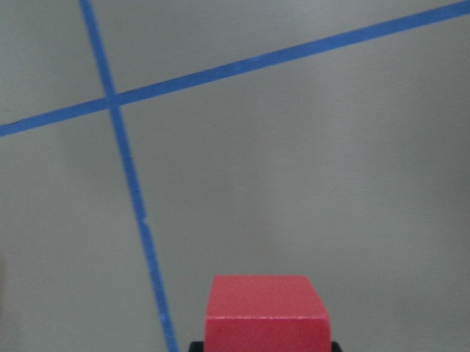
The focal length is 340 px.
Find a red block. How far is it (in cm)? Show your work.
Position in the image: (257, 313)
Opposite edges: (206, 313), (327, 313)
Apparent span = 327 - 206 = 121 px
Actual span ≈ 4.8 cm
Depth = focal length · actual span / apparent span = 340 · 4.8 / 121 = 13.5 cm
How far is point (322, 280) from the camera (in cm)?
27.9
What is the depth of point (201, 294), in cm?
29.3
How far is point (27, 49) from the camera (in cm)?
29.7
